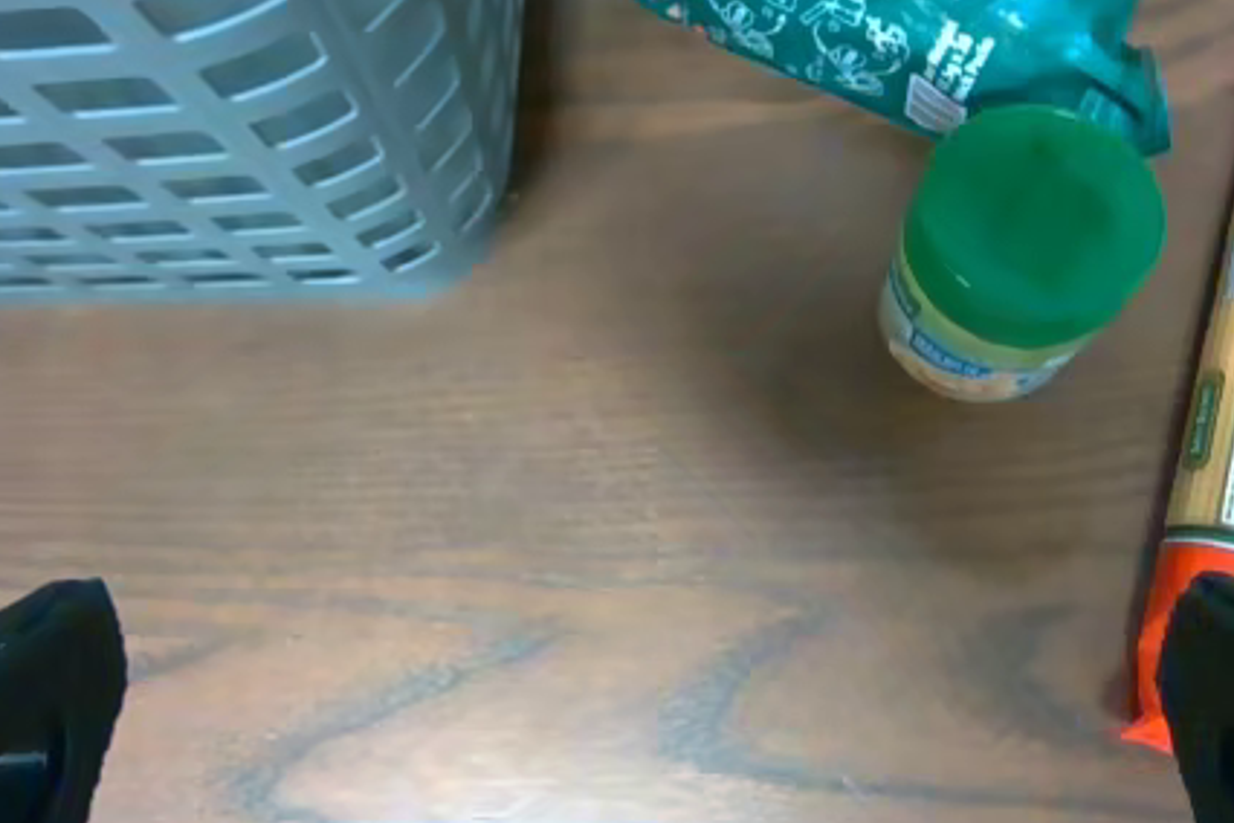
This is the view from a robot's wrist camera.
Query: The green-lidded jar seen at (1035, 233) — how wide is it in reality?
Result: approx. 60 mm
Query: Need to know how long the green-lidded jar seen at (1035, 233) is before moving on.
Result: approx. 92 mm
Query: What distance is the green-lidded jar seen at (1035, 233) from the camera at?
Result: approx. 252 mm
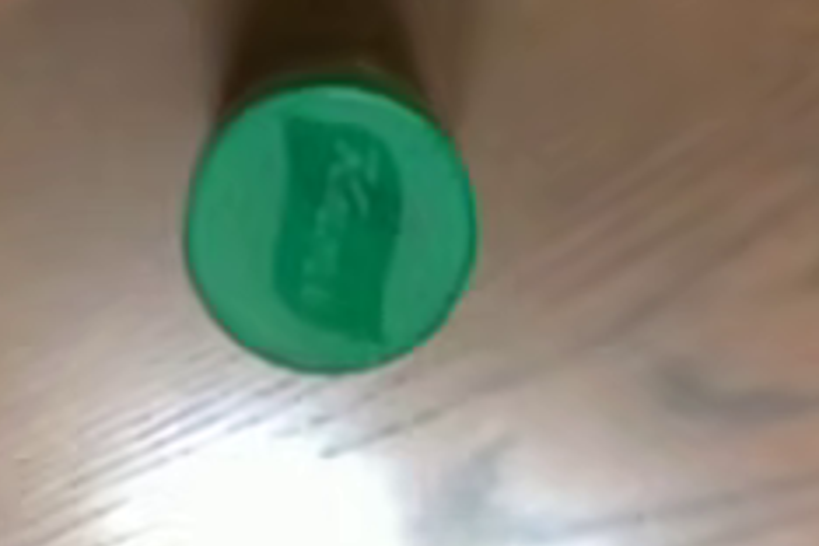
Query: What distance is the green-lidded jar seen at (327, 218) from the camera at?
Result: approx. 249 mm
